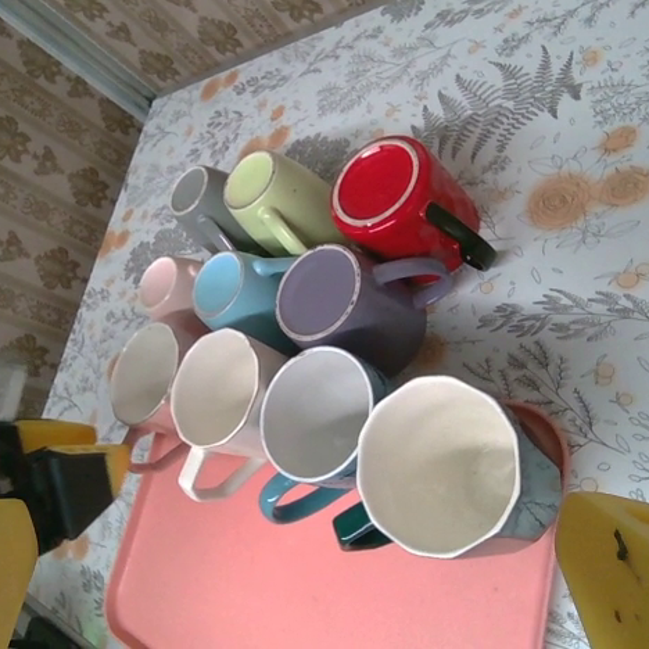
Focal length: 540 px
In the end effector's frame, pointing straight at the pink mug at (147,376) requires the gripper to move down.
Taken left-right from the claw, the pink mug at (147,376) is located 11.7cm left.
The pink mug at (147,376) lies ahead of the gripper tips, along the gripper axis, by 32.4cm.
